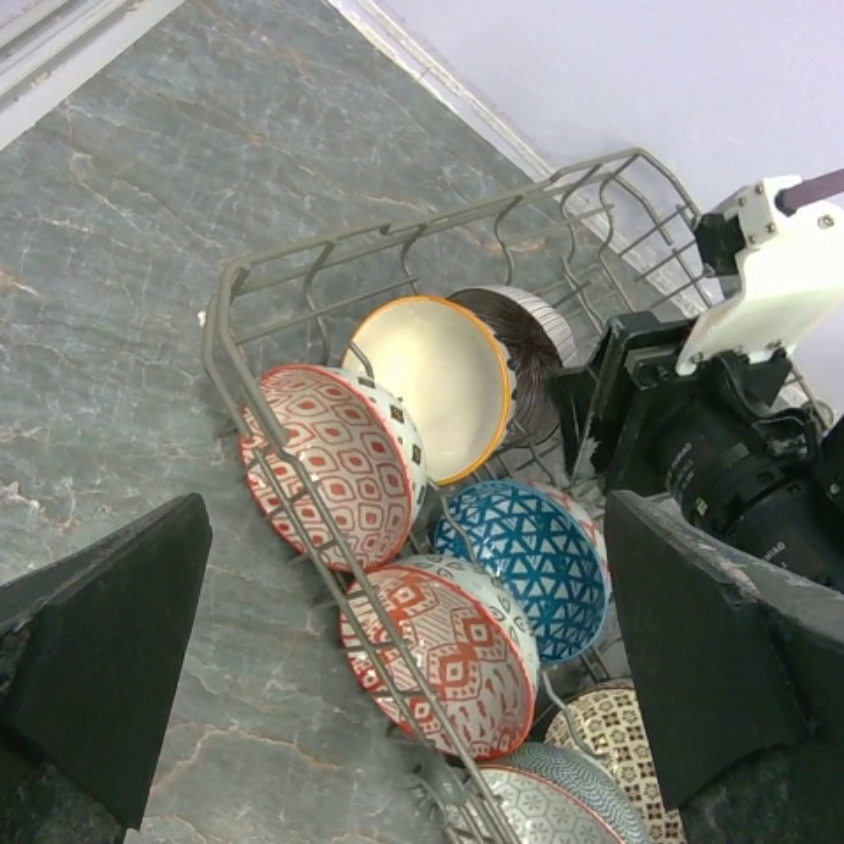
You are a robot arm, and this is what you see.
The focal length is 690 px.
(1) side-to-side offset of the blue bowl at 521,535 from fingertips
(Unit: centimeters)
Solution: Right by 6.5 centimeters
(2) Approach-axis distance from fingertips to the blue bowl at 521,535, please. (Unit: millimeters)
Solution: 119 millimeters
